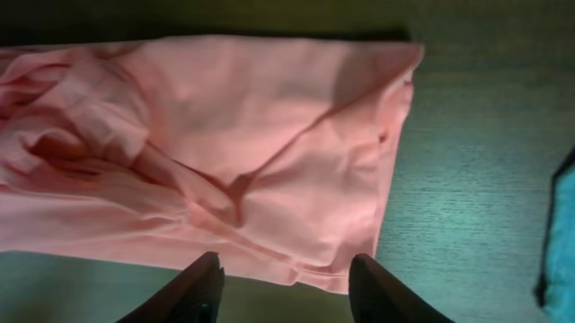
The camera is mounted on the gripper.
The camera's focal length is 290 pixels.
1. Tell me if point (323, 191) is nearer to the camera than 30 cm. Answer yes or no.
Yes.
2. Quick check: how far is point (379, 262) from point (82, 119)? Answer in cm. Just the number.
23.8
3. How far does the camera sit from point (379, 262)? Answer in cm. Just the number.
23.6
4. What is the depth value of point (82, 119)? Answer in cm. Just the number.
18.4
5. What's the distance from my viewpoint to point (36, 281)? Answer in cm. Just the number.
28.3
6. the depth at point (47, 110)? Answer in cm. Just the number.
18.2
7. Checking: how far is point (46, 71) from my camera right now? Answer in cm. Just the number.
17.8
